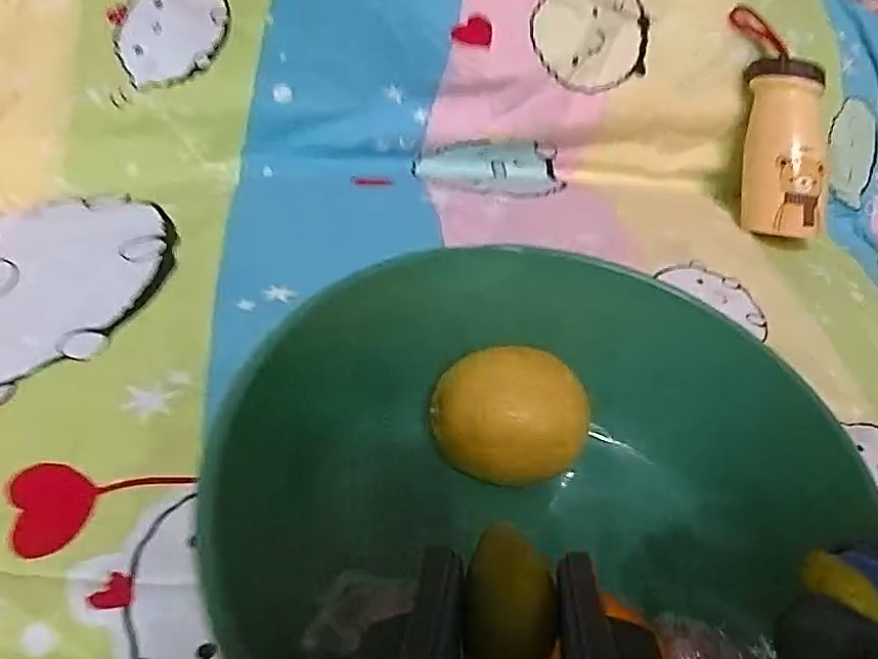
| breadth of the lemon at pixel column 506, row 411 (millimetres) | 58 |
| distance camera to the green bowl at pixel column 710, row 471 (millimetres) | 250 |
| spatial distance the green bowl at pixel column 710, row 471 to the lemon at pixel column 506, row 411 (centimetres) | 9.3 |
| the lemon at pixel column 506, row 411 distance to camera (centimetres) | 21.8 |
